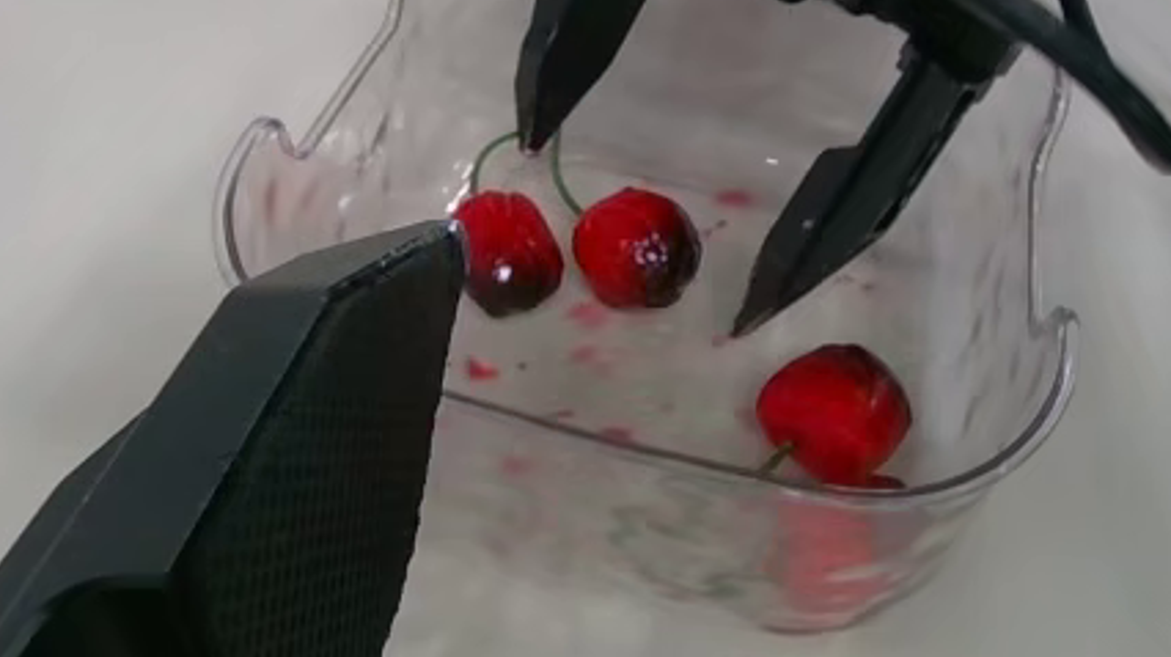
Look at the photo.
Would you mind estimating how wide the red cherry located at 639,251 is? Answer: 2.9 cm
